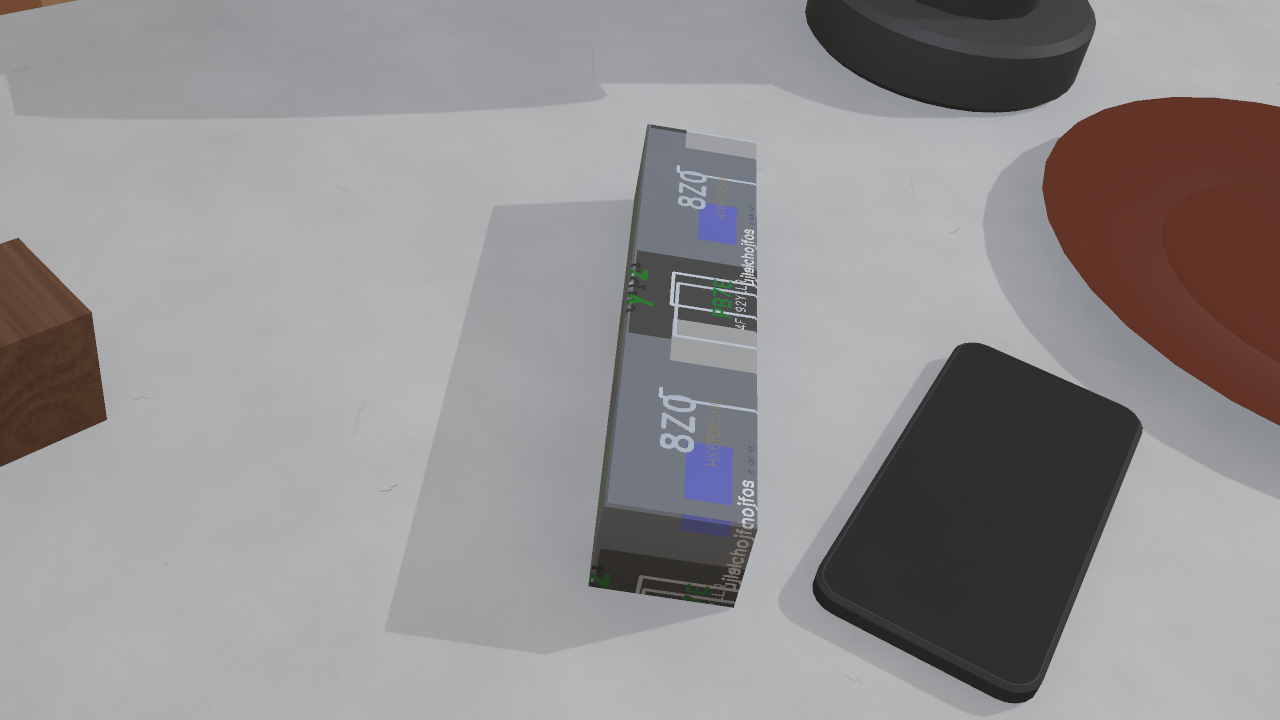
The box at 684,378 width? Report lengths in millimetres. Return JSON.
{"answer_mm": 44}
